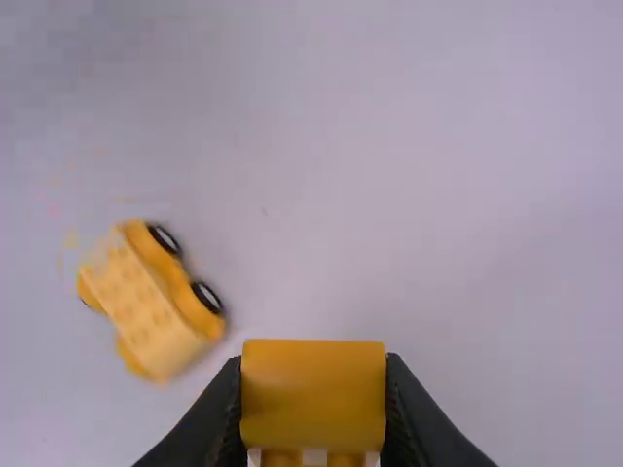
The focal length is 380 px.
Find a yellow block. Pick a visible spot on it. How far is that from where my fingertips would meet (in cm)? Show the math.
Where the fingertips would meet: pixel (315, 378), depth ≈ 9.5 cm
Yellow block: pixel (313, 394), depth ≈ 7.9 cm
Ahead = object depth - fingertip depth = 7.9 - 9.5 = -1.6 cm
Right of the fingertips ≈ 0.0 cm
Down from the fingertips ≈ -0.2 cm
Straight-line distance = √(ahead² + right² + down²) = √((-1.6)² + 0.0² + (-0.2)²) = 1.6 cm
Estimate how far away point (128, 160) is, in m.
0.267
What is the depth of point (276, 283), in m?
0.240
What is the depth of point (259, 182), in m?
0.255
